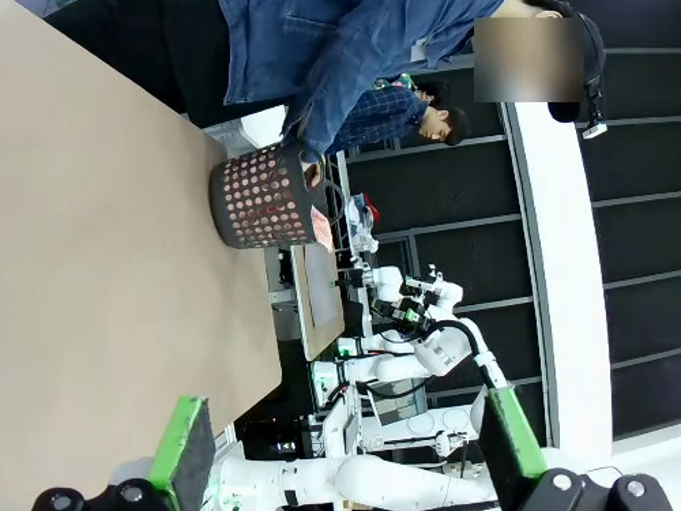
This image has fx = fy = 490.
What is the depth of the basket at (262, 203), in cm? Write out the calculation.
Physical size ~ 20.3 cm
Edges: (266, 147), (266, 245)
Size in the image = 245 - 147 = 98 px
Distance = focal length * physical size / size in the image = 490 * 20.3 / 98 = 101.5 cm
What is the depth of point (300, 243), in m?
1.022
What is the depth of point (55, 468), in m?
0.414
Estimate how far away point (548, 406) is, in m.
4.284
